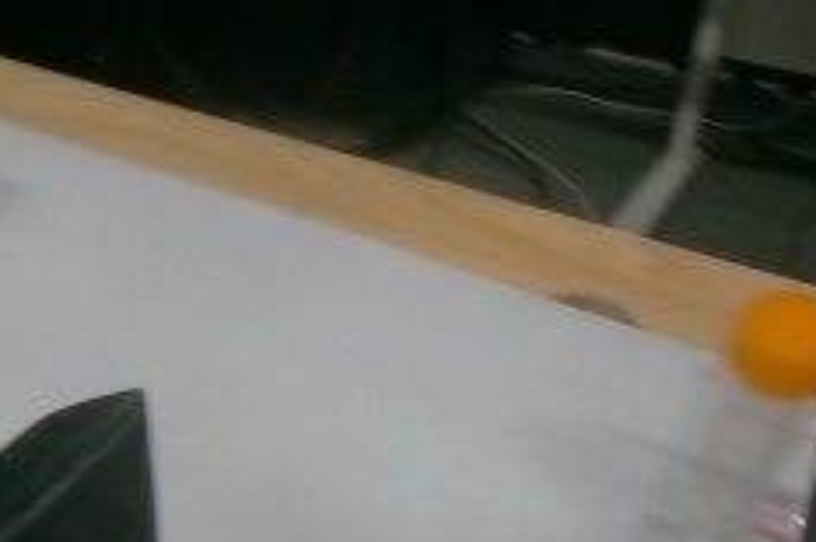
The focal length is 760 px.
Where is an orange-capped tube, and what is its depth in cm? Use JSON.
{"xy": [793, 340], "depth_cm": 13.9}
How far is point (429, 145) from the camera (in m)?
1.739
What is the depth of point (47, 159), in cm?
43.9
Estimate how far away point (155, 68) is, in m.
1.538
